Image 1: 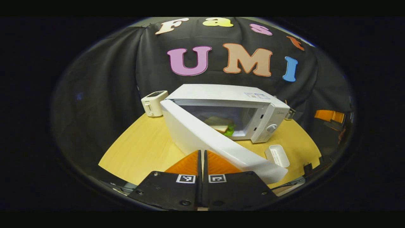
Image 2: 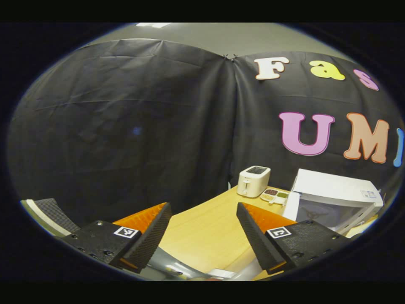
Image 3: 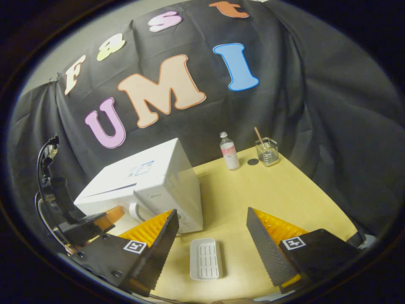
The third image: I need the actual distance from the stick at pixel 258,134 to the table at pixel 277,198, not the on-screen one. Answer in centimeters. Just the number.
32.5
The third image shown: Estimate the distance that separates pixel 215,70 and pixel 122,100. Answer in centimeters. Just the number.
47.4
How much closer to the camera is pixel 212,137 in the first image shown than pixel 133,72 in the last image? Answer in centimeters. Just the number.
32.8
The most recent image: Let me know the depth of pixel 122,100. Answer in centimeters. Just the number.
54.5
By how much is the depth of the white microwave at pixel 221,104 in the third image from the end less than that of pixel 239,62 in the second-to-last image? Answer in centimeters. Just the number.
49.4
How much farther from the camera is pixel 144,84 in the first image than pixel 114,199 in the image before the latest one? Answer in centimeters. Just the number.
16.1
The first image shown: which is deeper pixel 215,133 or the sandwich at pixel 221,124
sandwich at pixel 221,124
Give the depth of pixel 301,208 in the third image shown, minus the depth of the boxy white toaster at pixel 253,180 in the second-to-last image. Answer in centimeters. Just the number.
-33.4
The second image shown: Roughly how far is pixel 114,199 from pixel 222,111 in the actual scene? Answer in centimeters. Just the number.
85.4
